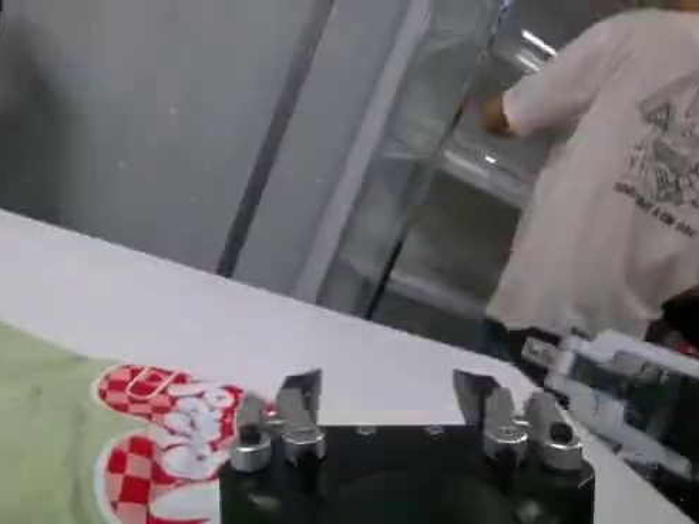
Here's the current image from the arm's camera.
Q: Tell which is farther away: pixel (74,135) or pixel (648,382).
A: Pixel (74,135)
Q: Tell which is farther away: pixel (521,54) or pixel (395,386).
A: Pixel (521,54)
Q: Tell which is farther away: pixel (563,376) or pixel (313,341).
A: Pixel (313,341)
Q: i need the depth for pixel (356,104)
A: 180.6 cm
